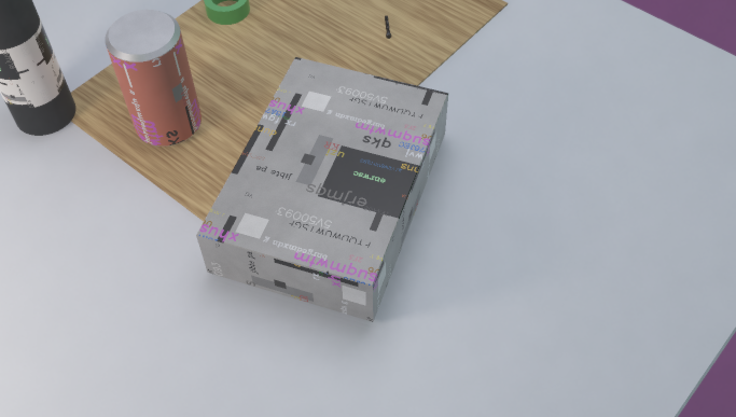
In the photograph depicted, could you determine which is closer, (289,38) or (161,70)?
(161,70)

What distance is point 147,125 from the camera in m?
0.807

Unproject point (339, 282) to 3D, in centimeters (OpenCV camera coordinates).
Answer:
(-2.2, 5.9, 68.5)

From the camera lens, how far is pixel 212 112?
0.861 m

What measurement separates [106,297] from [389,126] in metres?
0.288

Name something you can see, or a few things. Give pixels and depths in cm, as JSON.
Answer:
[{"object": "can", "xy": [154, 77], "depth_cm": 75.5}, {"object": "box", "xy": [327, 188], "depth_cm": 72.9}]

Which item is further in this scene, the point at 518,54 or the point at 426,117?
the point at 518,54

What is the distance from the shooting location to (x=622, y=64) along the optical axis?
0.897 m

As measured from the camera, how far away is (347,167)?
2.432 feet

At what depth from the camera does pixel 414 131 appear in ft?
2.507

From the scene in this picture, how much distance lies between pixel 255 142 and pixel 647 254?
0.358m

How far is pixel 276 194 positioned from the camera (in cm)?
72.5

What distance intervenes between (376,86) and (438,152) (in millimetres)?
90

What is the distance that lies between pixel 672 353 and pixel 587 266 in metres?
0.101

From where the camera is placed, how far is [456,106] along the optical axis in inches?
34.07

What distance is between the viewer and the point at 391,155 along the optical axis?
74.9 cm

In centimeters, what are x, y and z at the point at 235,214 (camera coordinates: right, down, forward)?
(-11.0, 0.5, 71.3)
